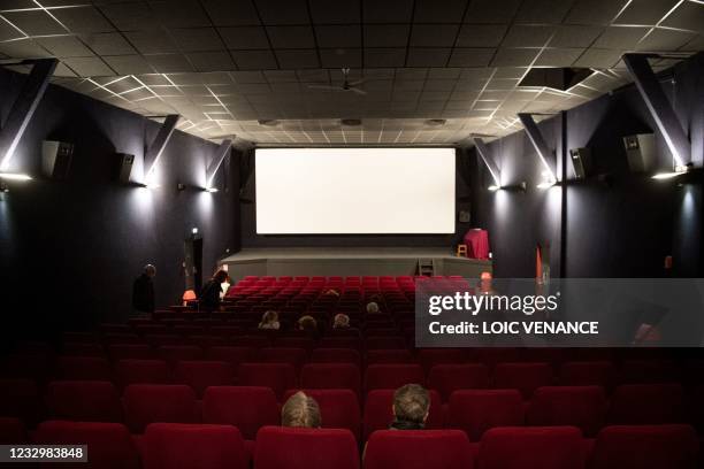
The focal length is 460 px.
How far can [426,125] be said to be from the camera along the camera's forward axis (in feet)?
41.2

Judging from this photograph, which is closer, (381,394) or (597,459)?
(597,459)

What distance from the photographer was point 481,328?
743cm

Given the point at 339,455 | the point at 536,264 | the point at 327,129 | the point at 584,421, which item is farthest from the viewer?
the point at 327,129

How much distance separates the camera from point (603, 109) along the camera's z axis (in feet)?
26.8

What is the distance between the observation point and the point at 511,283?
40.8ft

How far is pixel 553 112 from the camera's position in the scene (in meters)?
9.71

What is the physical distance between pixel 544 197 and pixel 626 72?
390 cm

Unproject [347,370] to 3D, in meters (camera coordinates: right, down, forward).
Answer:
(-0.03, 1.06, 3.59)

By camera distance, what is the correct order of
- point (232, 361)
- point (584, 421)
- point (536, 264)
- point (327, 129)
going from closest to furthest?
point (584, 421) < point (232, 361) < point (536, 264) < point (327, 129)

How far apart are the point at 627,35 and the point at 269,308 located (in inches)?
249

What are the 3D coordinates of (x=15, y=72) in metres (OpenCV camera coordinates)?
(-4.51, -2.17, 6.18)

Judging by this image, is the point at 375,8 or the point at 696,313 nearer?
the point at 375,8

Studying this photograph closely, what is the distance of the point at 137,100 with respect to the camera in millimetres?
8703

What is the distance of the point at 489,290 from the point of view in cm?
1330

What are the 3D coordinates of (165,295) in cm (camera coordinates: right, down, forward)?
(-442, 146, 1091)

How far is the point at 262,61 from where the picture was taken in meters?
6.36

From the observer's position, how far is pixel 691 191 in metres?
5.91

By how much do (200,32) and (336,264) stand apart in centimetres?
1029

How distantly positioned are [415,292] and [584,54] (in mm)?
5635

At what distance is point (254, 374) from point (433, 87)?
627 centimetres

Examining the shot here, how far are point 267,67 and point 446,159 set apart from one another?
10.4 m

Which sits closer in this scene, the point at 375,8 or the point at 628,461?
the point at 628,461
